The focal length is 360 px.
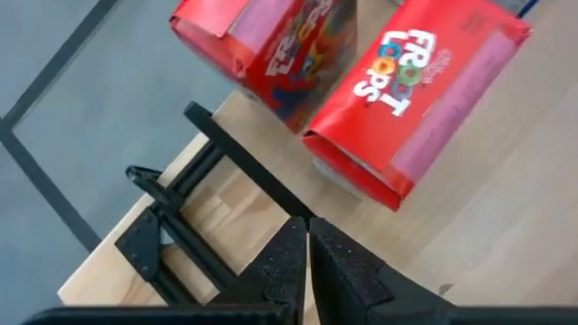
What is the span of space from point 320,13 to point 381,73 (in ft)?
0.198

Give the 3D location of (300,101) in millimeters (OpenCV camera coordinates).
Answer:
(6, -35, 208)

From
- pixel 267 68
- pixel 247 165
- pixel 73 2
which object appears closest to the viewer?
pixel 267 68

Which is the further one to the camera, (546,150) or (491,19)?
(546,150)

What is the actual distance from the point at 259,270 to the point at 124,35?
158.8 centimetres

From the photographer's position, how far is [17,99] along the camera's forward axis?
1.484 meters

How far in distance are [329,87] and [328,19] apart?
0.224 ft

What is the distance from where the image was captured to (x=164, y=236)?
0.399m

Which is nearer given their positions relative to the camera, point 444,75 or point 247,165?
point 444,75

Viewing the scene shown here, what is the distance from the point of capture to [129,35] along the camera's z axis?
4.625ft

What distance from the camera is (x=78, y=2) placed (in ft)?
4.837

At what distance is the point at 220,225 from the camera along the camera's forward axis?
40.4 cm

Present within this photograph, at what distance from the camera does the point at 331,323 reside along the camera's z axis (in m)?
0.079

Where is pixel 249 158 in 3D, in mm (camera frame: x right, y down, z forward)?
(-24, -2, 218)

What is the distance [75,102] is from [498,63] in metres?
1.631

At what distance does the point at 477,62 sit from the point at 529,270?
0.319m

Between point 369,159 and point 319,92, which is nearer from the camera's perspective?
point 369,159

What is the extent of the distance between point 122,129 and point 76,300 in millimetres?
1072

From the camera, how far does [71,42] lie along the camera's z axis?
1.459 meters

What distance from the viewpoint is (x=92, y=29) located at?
4.747 feet

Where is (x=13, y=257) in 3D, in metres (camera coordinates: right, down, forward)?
(-1.145, 0.395, 1.409)

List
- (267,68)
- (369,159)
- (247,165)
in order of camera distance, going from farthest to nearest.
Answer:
(247,165)
(267,68)
(369,159)

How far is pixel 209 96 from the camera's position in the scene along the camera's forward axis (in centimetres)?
131.6
